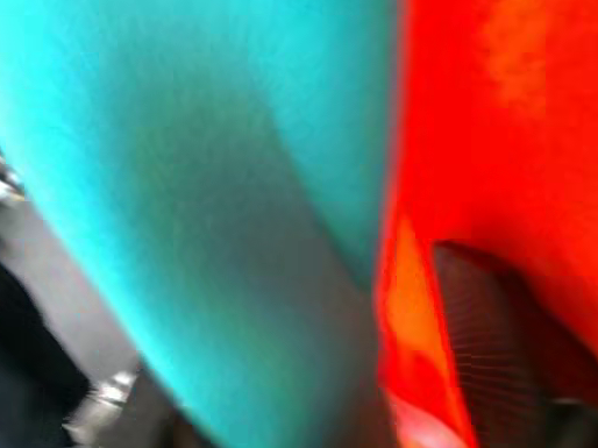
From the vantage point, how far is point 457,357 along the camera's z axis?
3.02 inches

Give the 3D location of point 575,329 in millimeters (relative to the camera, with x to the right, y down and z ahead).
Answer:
(45, 17, 72)

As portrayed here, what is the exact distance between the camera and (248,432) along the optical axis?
0.062m

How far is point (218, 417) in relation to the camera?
0.199ft

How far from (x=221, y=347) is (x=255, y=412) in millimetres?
10

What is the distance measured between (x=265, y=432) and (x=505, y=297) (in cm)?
4.1

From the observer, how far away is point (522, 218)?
7.4cm

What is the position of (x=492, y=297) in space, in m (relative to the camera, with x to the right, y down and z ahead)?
(0.030, 0.011, 0.070)

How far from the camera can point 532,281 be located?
0.075 m

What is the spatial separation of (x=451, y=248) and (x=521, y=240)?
1.5cm

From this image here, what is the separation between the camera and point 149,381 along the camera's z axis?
0.202 ft

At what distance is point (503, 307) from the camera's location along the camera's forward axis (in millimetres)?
68

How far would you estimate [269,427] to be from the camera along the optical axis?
0.063m
